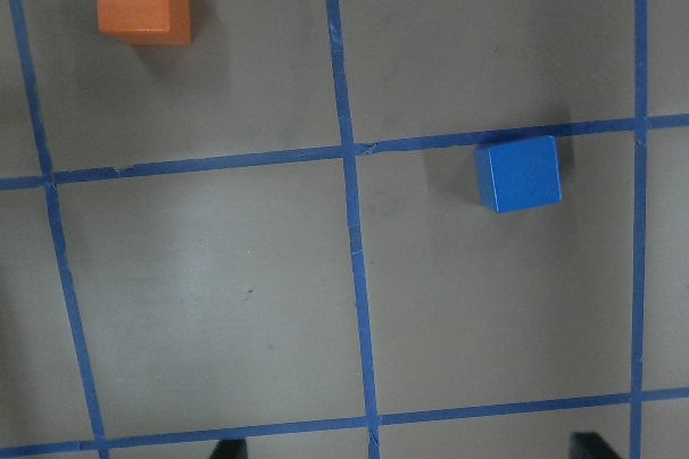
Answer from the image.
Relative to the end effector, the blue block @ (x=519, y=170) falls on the right.
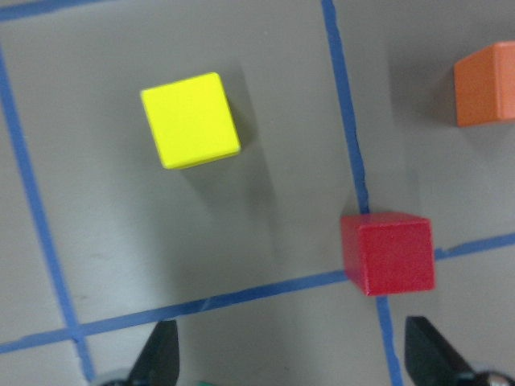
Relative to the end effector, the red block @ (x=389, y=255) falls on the right.
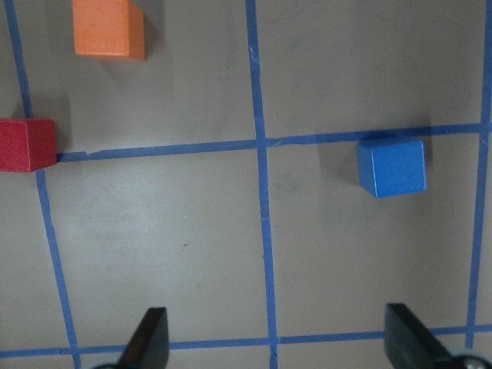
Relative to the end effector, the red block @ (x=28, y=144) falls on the left.
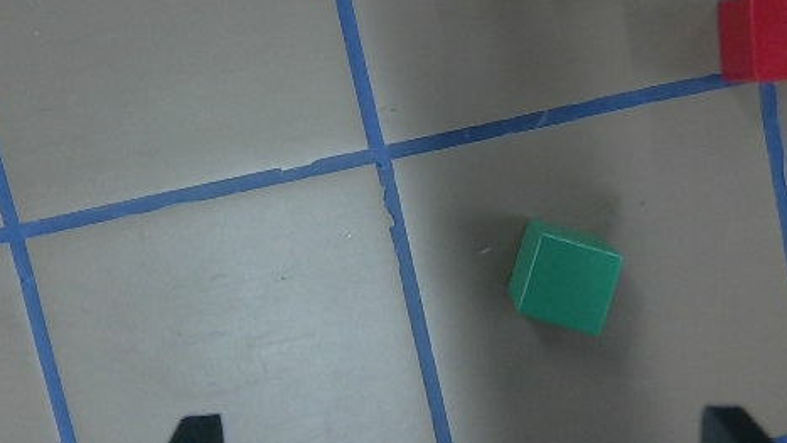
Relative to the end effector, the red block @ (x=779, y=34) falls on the right.
